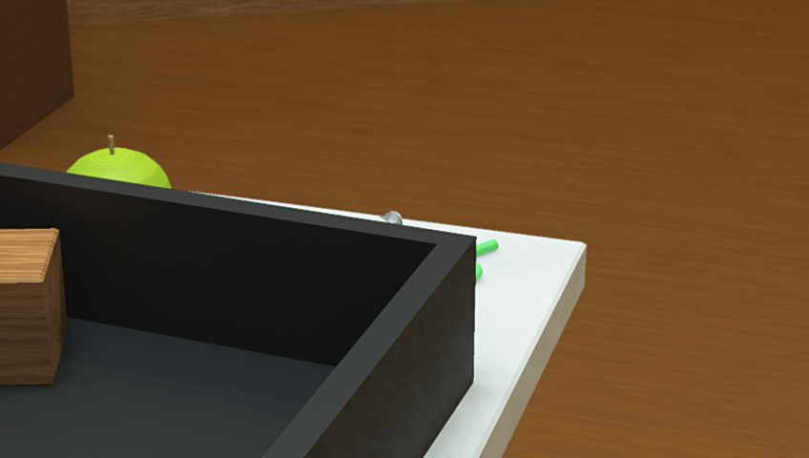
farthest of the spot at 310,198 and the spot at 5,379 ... the spot at 310,198
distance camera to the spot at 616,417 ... 8.4 feet
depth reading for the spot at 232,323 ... 2.7 feet
